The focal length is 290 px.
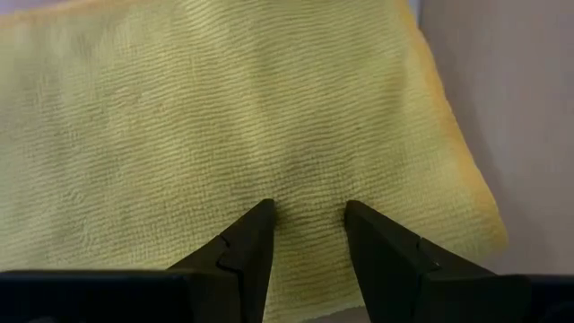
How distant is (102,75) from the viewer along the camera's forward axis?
0.392 feet

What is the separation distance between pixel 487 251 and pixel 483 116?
0.053 metres

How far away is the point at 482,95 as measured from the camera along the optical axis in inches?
4.61

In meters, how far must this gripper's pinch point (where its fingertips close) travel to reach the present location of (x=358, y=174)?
0.022

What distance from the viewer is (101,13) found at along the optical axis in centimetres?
12.6

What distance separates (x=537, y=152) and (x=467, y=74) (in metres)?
0.041

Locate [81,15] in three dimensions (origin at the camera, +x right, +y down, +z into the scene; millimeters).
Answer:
(-91, -65, 126)

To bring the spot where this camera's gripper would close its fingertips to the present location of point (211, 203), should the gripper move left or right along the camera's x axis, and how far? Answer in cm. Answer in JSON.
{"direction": "left", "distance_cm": 4.0}

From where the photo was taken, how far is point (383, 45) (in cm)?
12.0

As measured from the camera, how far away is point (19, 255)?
4.29 inches

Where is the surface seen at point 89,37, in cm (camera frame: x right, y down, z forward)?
(-8.7, -5.5, 12.4)

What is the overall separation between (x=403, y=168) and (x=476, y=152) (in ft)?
0.101

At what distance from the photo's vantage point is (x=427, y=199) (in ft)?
0.352

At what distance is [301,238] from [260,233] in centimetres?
3.5

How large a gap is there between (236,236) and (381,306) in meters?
0.043

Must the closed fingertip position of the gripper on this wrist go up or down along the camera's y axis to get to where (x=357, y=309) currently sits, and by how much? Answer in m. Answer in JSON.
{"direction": "down", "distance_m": 0.036}

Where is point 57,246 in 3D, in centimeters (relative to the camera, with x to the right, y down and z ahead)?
(-8.8, 3.1, 11.0)

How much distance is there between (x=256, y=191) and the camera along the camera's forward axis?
0.111 m

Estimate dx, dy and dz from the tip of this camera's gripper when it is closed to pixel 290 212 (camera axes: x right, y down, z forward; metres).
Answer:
(-0.010, -0.001, 0.000)

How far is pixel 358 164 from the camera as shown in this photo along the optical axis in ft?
0.366

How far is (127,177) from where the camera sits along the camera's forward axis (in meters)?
0.113

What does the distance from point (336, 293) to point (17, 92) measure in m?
0.153
